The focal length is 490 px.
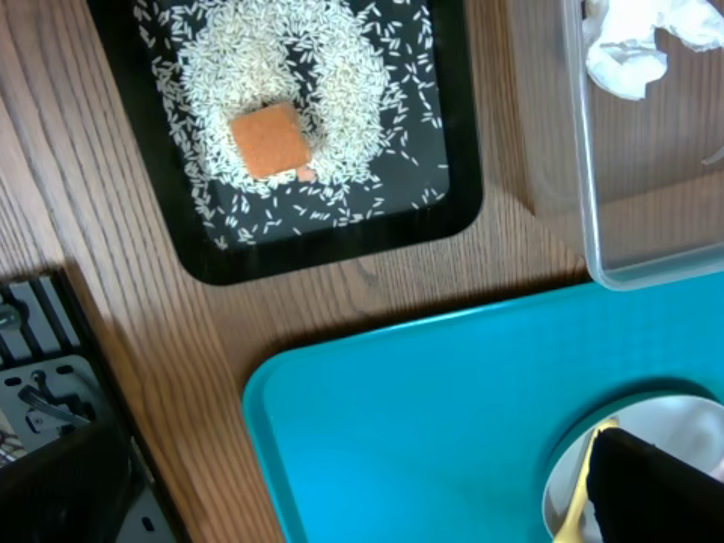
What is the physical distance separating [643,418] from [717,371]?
2.94 inches

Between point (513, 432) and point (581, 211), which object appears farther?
point (513, 432)

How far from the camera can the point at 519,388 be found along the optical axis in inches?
15.55

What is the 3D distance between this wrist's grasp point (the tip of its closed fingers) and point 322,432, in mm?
311

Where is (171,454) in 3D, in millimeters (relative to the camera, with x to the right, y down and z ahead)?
(-151, 145, 385)

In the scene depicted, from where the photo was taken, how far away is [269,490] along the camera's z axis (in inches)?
15.46

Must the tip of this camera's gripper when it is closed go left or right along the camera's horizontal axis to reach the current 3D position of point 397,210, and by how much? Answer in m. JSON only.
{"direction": "right", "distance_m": 0.025}

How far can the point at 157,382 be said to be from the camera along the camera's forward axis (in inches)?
14.21

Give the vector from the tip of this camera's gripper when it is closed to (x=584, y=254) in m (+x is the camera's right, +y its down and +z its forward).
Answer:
(0.118, -0.043, 0.161)

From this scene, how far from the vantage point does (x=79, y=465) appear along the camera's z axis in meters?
0.080

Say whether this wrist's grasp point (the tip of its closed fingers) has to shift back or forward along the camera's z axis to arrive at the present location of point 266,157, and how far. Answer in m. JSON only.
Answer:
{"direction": "forward", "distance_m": 0.189}

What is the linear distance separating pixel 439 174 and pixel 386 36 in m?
0.090

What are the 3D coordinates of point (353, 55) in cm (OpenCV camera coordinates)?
(-0.5, -12.9, 29.2)

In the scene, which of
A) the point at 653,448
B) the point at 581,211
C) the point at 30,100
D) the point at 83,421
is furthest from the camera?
the point at 83,421

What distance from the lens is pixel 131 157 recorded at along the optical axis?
304mm

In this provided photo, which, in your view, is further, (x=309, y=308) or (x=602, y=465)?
(x=309, y=308)

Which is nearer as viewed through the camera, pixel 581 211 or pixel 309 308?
pixel 581 211

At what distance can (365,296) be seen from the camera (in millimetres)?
354

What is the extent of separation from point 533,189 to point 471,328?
110mm

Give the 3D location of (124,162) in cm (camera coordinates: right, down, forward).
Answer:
(-14.8, -6.8, 30.4)

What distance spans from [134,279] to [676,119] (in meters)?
0.384

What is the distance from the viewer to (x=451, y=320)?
1.199 ft

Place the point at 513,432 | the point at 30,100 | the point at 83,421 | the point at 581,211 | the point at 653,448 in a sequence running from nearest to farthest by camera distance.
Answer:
1. the point at 653,448
2. the point at 581,211
3. the point at 30,100
4. the point at 83,421
5. the point at 513,432

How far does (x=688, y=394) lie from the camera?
40.0 centimetres

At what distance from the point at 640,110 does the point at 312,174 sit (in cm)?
22.2

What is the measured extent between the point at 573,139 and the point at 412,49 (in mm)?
119

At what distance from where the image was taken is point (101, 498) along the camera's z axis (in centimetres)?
8.7
